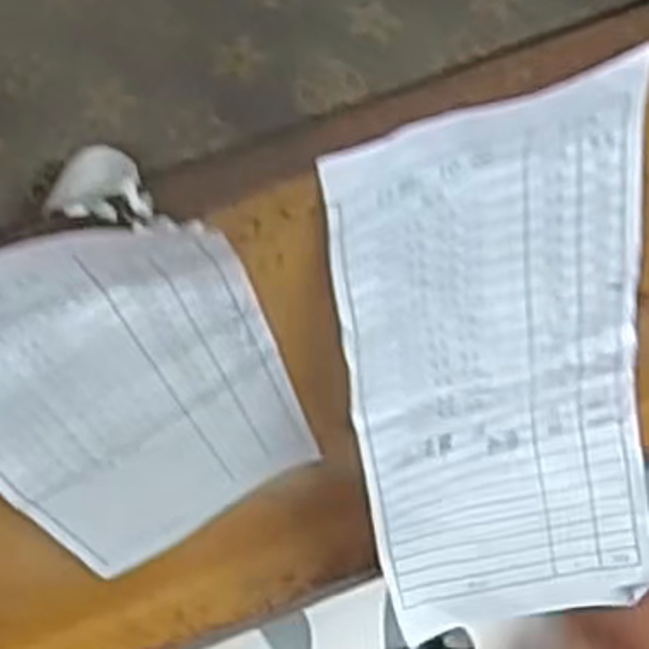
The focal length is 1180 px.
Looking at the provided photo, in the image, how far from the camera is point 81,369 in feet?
1.049

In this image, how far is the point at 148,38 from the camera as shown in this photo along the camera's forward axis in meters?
0.345

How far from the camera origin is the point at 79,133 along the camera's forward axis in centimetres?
33.4

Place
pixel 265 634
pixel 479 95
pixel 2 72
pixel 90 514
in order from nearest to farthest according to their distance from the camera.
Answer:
pixel 479 95 → pixel 2 72 → pixel 90 514 → pixel 265 634

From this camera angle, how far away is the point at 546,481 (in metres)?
0.407

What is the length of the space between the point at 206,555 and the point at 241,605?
30 mm

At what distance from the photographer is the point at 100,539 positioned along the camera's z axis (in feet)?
1.333

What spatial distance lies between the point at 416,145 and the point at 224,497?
0.590 ft

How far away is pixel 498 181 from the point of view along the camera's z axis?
329 mm

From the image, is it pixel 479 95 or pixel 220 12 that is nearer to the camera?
pixel 479 95

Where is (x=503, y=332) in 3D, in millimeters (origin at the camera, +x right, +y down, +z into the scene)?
(55, 3, 367)

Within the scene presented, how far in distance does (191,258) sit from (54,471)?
93mm

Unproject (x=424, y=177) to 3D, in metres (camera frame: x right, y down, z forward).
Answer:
(0.026, -0.039, 0.317)

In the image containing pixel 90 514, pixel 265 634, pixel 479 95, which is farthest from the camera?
pixel 265 634

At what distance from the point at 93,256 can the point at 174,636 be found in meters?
0.270

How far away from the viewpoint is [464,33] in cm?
35.0

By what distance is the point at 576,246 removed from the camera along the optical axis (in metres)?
0.353

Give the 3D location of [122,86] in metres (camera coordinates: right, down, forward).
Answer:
(-0.058, -0.069, 0.340)

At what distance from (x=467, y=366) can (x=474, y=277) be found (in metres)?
0.034

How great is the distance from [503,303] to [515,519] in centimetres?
9.2

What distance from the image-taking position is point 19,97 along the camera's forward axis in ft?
1.105

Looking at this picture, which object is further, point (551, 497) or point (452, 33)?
point (551, 497)
